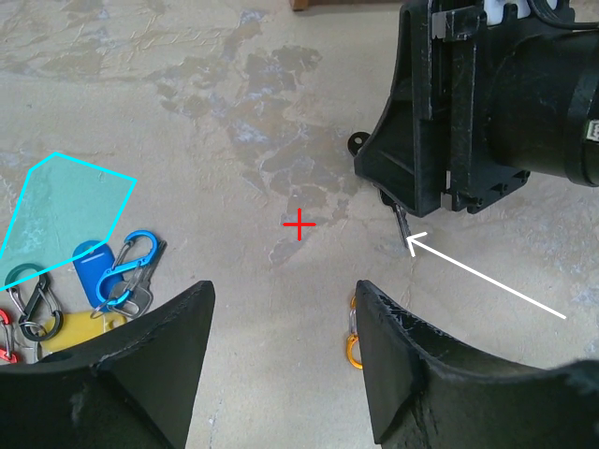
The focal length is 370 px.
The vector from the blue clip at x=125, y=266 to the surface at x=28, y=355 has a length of 7.7 cm.
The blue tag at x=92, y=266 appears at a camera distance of 23.1 cm.
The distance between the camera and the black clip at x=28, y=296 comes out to 22.5 cm.
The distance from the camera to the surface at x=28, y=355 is 21.9 cm.
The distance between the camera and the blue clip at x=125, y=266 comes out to 23.1 cm.
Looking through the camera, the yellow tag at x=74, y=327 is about 22.3 cm away.
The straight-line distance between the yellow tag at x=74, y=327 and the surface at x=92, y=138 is 12.8 cm.
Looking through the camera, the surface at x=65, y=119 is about 25.3 cm away.
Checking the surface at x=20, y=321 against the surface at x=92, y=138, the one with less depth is the surface at x=20, y=321.
